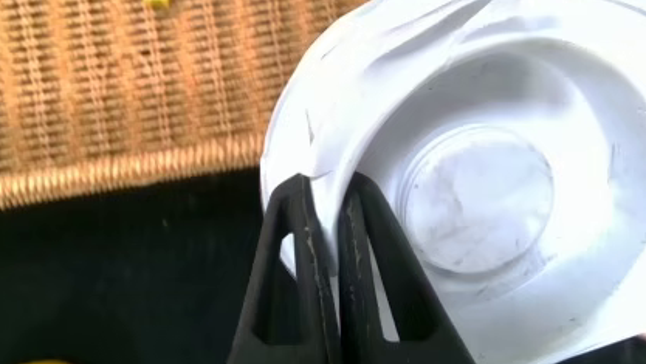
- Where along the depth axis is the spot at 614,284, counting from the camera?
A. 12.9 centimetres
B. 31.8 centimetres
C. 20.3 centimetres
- A
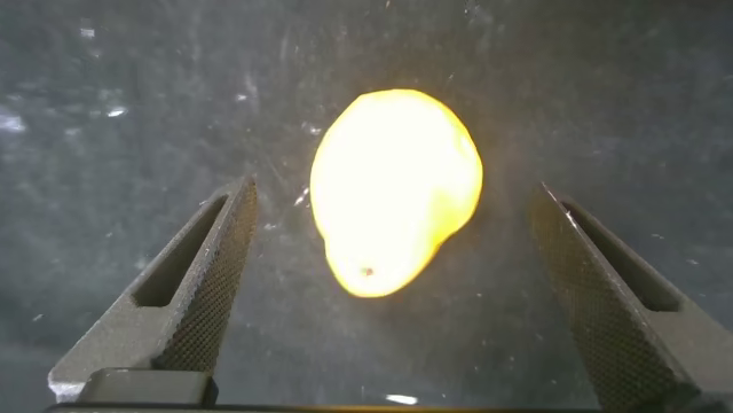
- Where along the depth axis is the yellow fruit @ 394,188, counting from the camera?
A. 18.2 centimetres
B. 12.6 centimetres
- B
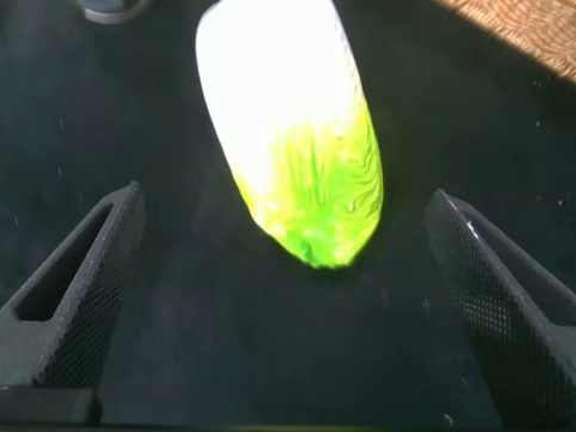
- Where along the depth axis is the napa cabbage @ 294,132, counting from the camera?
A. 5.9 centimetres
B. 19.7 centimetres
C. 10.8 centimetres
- B
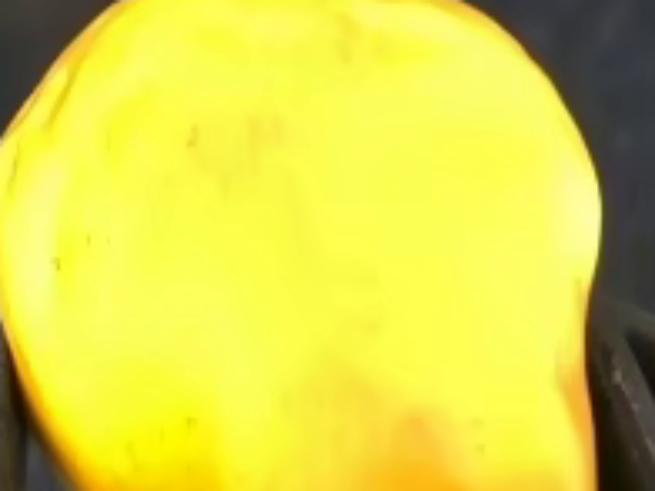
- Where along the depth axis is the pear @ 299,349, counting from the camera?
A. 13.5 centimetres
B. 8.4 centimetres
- B
